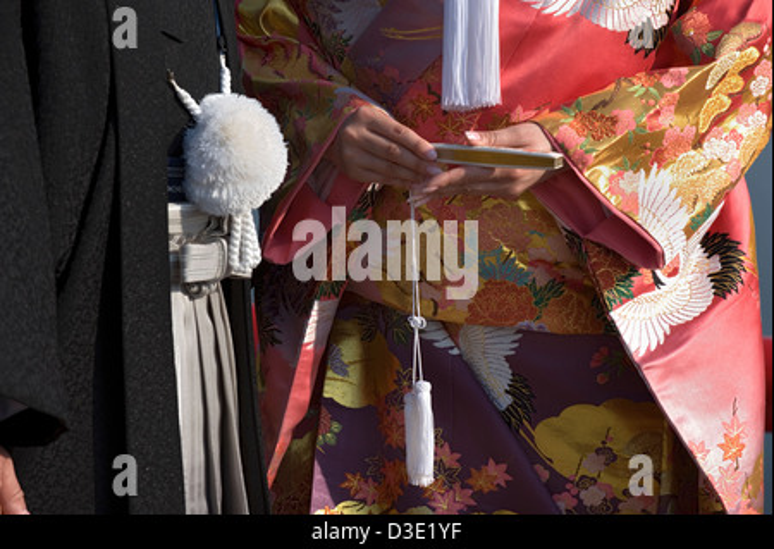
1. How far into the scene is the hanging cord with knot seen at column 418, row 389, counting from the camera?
The depth of the hanging cord with knot seen at column 418, row 389 is 1959mm.
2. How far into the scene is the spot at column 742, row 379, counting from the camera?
The depth of the spot at column 742, row 379 is 2040mm.
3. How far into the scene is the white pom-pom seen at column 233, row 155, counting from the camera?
The depth of the white pom-pom seen at column 233, row 155 is 1677mm.
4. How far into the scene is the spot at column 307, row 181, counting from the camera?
The depth of the spot at column 307, row 181 is 2040mm.
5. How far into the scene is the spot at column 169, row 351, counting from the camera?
The depth of the spot at column 169, row 351 is 1671mm.
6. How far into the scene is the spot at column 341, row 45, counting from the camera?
The depth of the spot at column 341, row 45 is 2039mm.
